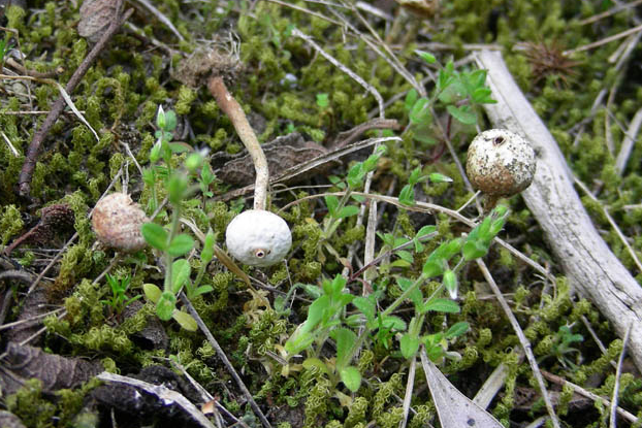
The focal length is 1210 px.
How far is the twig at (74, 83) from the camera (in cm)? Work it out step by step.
Edges: (126, 10), (19, 193)
Real span ≈ 4.5 cm
Span in pixels = √((126 − 19)² + (193 − 10)²) = 212 px
Distance from the camera = focal length × real span / span in pixels = 1210 × 4.5 / 212 = 25.7 cm
